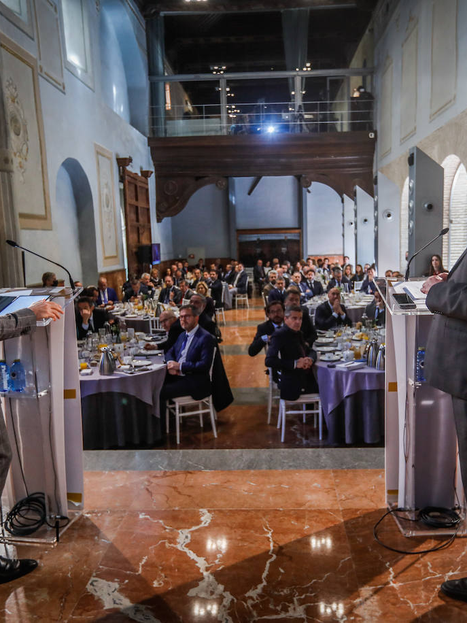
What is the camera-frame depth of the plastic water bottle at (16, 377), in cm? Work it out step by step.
Edges: (17, 358), (17, 392)
True size parallel to the image plane ≈ 16.2 cm
Size in the image = 392 − 358 = 34 px
Focal length ≈ 510 px
Depth = focal length × true size / size in the image = 510 × 16.2 / 34 = 243.0 cm
